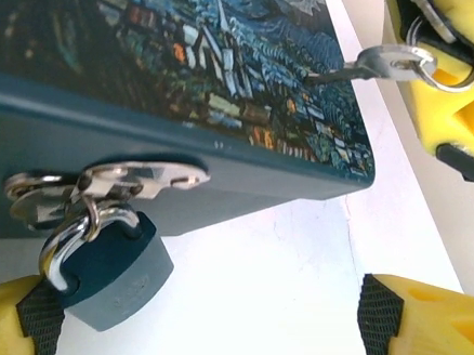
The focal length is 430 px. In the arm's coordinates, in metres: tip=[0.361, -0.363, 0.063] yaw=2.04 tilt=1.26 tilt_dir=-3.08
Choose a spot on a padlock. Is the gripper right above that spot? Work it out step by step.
Padlock: pixel (110, 264)
Spot straight below the gripper: (83, 324)
Gap right in the image ≈ -0.023 m (as if seen from straight overhead; perspective puts the point's pixel right of the landing spot)
Gap up in the image ≈ 0.003 m
Image right, in the arm's axes = (cos(yaw), sin(yaw)) = (cos(2.04), sin(2.04)) = (-0.452, 0.892)
Image up, in the arm's axes = (-sin(yaw), cos(yaw)) = (-0.892, -0.452)
Move = gap right × image right + gap up × image up = -0.023 × (-0.452, 0.892) + 0.003 × (-0.892, -0.452) = (0.008, -0.022) m
New position = tip + move = (0.361, -0.363) + (0.008, -0.022) = (0.369, -0.385) m
Length of the move = √(0.008² + (-0.022)²) = 0.023 m
Lined up (within 0.02 m)? 0.023 ≥ 0.02, so no
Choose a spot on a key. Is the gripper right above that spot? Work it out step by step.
Key: pixel (363, 70)
Spot straight below the gripper: (83, 324)
Gap right in the image ≈ -0.003 m
Gap up in the image ≈ 0.038 m
Image right, in the arm's axes = (cos(yaw), sin(yaw)) = (cos(2.04), sin(2.04)) = (-0.452, 0.892)
Image up, in the arm's axes = (-sin(yaw), cos(yaw)) = (-0.892, -0.452)
Move = gap right × image right + gap up × image up = -0.003 × (-0.452, 0.892) + 0.038 × (-0.892, -0.452) = (-0.033, -0.020) m
New position = tip + move = (0.361, -0.363) + (-0.033, -0.020) = (0.328, -0.383) m
Length of the move = √((-0.033)² + (-0.020)²) = 0.039 m
Lined up (within 0.02 m)? 0.039 ≥ 0.02, so no
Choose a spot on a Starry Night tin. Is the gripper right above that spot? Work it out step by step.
Starry Night tin: pixel (71, 9)
Spot straight below the gripper: (83, 324)
Gap right in the image ≈ -0.061 m
Gap up in the image ≈ 0.015 m
Image right, in the arm's axes = (cos(yaw), sin(yaw)) = (cos(2.04), sin(2.04)) = (-0.452, 0.892)
Image up, in the arm's axes = (-sin(yaw), cos(yaw)) = (-0.892, -0.452)
Move = gap right × image right + gap up × image up = -0.061 × (-0.452, 0.892) + 0.015 × (-0.892, -0.452) = (0.014, -0.061) m
New position = tip + move = (0.361, -0.363) + (0.014, -0.061) = (0.375, -0.424) m
Length of the move = √(0.014² + (-0.061)²) = 0.063 m
Lined up (within 0.02 m)? 0.063 ≥ 0.02, so no
